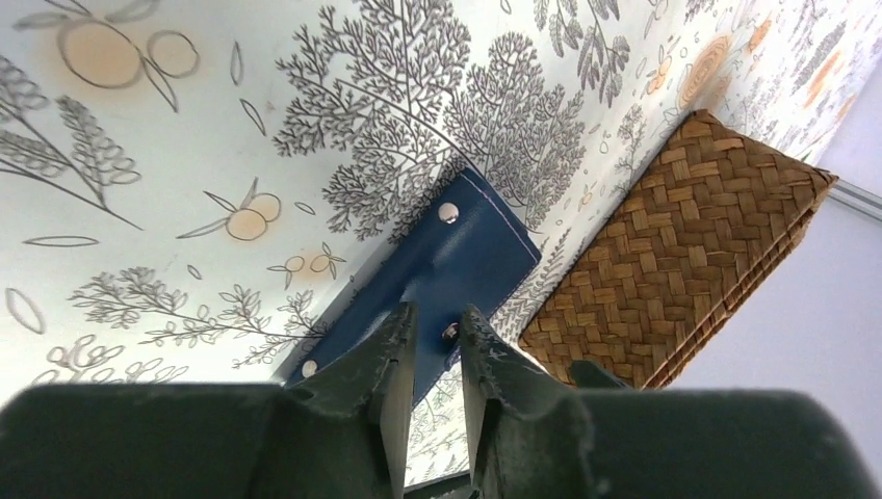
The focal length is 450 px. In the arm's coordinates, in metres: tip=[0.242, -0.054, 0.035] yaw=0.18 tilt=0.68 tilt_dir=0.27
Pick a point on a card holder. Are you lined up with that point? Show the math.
Card holder: at (467, 255)
Where the gripper would land if it went straight down: (406, 280)
Gap right in the image: about 0.024 m
Gap up in the image: about 0.001 m
Image right, in the arm's axes = (cos(yaw), sin(yaw)) = (cos(0.18), sin(0.18)) = (0.984, 0.179)
Image up, in the arm's axes = (-sin(yaw), cos(yaw)) = (-0.179, 0.984)
Move = gap right * image right + gap up * image up = 0.024 * (0.984, 0.179) + 0.001 * (-0.179, 0.984) = (0.023, 0.005) m
Goal = tip + move = (0.242, -0.054) + (0.023, 0.005) = (0.265, -0.049) m
Distance to move = sqrt(0.023^2 + 0.005^2) = 0.024 m
Lined up (within 0.02 m)? 0.024 >= 0.02, so no
